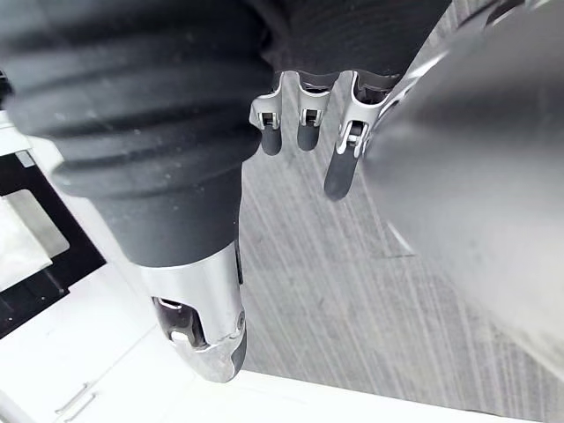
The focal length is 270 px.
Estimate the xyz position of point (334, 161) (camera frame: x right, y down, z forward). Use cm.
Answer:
(3.3, -3.3, 14.7)

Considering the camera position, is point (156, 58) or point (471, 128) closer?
point (156, 58)

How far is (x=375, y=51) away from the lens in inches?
3.05

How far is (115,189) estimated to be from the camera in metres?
0.053

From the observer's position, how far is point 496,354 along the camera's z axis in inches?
28.24

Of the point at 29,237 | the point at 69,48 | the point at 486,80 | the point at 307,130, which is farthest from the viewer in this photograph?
the point at 29,237

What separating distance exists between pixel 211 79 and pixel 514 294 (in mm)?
106

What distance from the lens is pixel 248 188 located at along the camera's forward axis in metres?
0.841

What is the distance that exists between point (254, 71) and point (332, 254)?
784mm

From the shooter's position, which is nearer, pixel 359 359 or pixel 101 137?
pixel 101 137

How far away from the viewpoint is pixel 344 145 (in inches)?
5.32

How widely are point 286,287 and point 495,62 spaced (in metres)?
0.924

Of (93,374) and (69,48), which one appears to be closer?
(69,48)

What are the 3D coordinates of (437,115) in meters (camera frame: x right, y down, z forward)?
(0.069, -0.044, 0.113)

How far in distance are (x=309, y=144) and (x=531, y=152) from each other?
0.118 meters

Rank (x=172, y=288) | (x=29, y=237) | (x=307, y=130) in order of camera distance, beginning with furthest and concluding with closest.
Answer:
(x=29, y=237), (x=307, y=130), (x=172, y=288)

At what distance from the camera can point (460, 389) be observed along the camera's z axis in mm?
829

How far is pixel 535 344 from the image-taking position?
0.087 m

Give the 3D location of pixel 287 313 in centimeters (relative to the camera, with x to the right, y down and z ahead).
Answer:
(5.1, 35.9, 104.2)

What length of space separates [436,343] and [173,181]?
960mm

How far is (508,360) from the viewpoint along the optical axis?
0.709 m

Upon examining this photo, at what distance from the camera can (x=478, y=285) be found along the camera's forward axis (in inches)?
3.91
